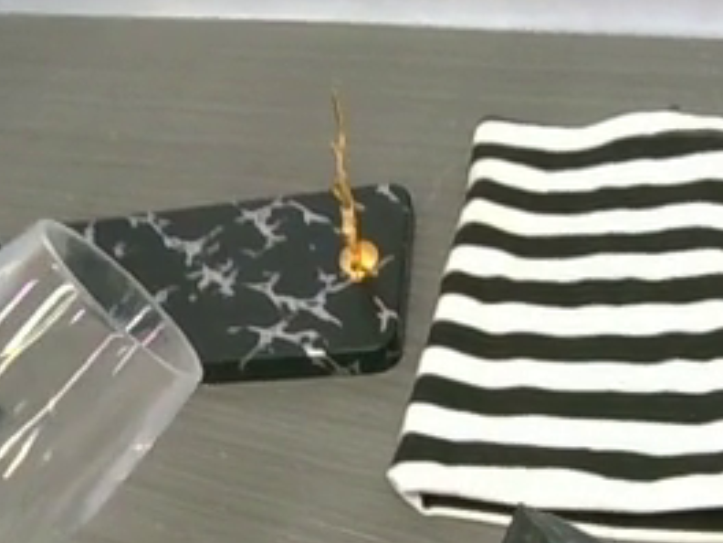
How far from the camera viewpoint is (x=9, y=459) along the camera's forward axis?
259 millimetres

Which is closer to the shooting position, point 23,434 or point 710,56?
point 23,434

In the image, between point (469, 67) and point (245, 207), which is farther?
point (469, 67)

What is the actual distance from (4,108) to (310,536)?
21.17 inches

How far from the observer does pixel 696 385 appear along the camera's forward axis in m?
0.529

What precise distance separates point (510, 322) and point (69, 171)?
38.0 centimetres

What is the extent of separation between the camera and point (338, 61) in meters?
0.824

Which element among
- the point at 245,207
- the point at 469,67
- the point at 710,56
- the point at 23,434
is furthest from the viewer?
the point at 469,67

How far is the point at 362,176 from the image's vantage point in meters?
0.714

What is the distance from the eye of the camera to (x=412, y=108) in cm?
76.1

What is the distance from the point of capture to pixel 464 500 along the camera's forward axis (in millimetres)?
506

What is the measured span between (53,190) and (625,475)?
1.555 ft

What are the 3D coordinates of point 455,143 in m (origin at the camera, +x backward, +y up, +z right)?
(-0.720, 0.080, 0.058)

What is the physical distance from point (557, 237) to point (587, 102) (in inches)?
5.37

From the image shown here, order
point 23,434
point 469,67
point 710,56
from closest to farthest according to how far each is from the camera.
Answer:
point 23,434, point 710,56, point 469,67

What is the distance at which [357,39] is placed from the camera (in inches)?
33.12

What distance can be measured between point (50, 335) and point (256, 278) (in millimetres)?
381

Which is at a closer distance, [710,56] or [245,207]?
[245,207]

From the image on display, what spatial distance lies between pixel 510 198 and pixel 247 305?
165 millimetres

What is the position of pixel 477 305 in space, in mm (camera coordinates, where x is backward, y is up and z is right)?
(-591, -20, 60)

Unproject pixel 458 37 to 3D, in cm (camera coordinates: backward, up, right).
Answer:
(-81.2, 16.5, 6.6)

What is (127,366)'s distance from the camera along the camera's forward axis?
0.853 feet

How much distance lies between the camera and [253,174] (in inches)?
29.26
